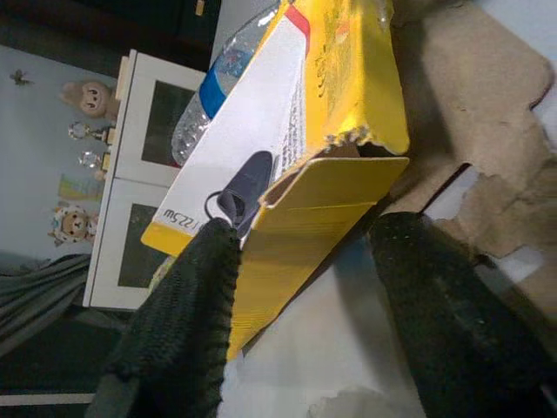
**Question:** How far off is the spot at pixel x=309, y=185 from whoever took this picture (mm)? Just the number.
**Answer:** 94

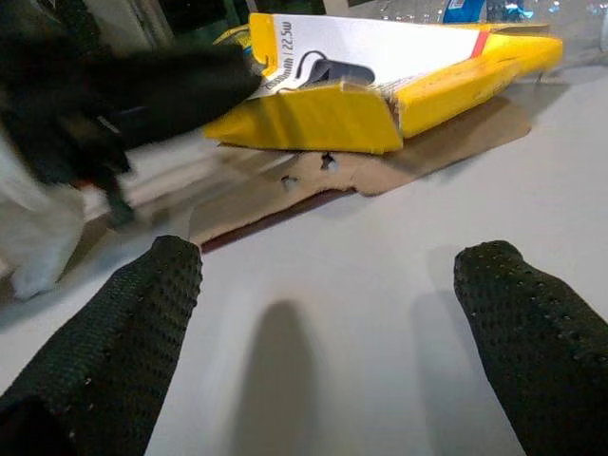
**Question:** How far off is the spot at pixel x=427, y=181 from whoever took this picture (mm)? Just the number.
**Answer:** 142

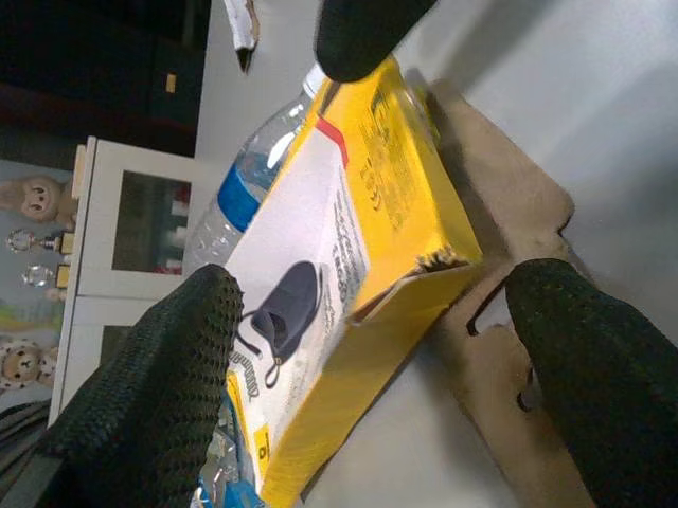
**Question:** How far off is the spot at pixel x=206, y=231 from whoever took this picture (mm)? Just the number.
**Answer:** 258

